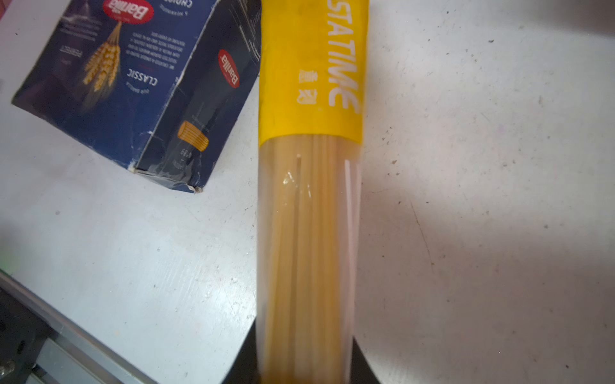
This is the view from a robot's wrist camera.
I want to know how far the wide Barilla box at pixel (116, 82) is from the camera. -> 15.4 centimetres
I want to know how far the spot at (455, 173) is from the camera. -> 16.3 centimetres
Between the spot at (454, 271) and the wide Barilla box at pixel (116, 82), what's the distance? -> 27.1 centimetres
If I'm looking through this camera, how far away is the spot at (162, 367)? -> 17.6 centimetres
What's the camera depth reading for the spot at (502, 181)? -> 15.7 centimetres
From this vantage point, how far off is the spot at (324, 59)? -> 8.4 centimetres
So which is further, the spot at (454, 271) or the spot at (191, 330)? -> The spot at (191, 330)
